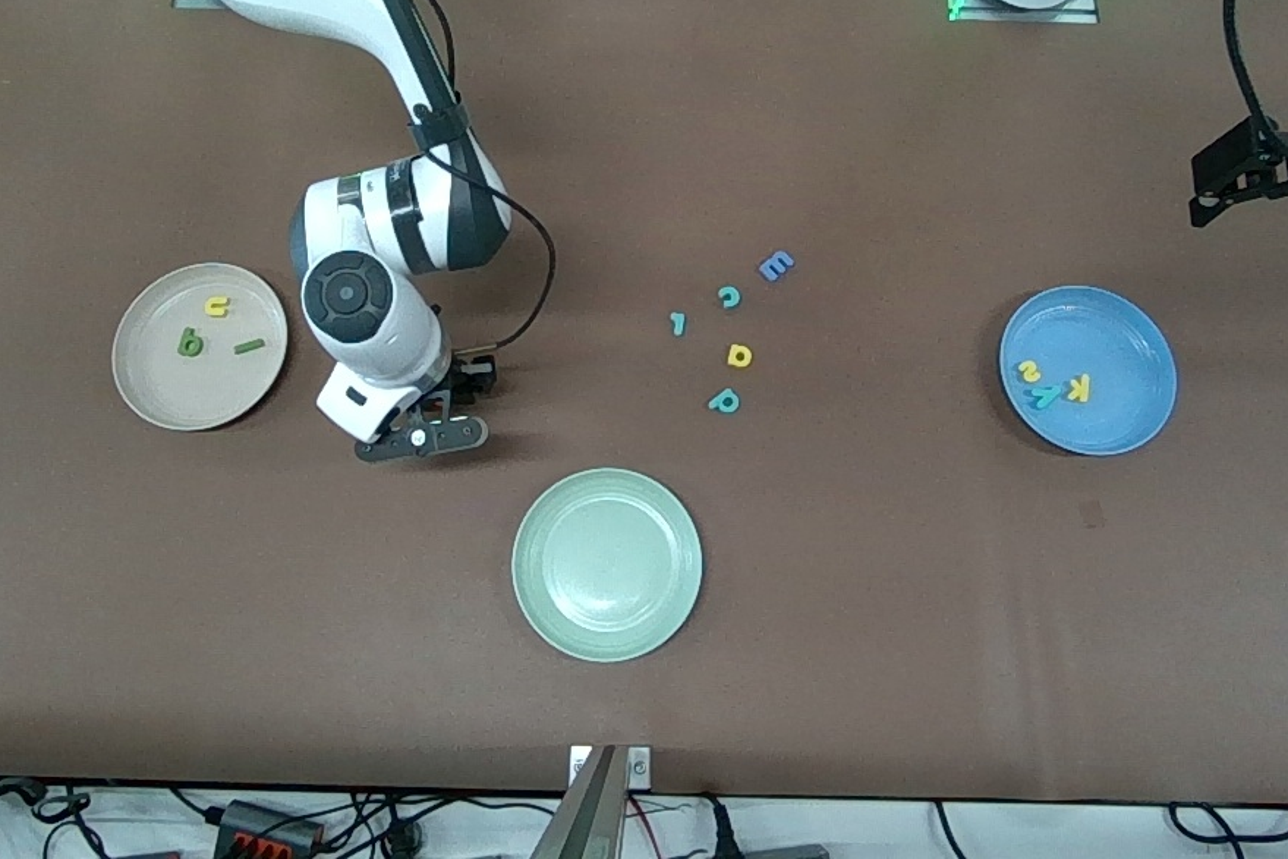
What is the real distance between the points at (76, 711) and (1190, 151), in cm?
142.6
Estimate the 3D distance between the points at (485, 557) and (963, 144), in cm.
76.5
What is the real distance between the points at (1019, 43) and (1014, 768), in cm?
87.0
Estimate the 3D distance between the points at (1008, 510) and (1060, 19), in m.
0.662
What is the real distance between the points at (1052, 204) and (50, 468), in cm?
120.7
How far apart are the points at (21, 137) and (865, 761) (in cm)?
123.3
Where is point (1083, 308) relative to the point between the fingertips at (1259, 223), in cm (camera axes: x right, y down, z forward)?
9.2, 4.9, 44.8
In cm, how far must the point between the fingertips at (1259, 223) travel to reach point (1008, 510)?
46.3
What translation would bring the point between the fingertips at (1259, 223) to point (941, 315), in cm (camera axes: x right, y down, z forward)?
-7.2, 5.7, 45.6
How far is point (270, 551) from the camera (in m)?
1.038
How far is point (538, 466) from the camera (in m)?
1.073
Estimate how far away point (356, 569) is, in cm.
103.0
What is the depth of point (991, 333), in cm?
111.5
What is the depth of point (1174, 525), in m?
1.043
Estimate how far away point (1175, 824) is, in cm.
95.3
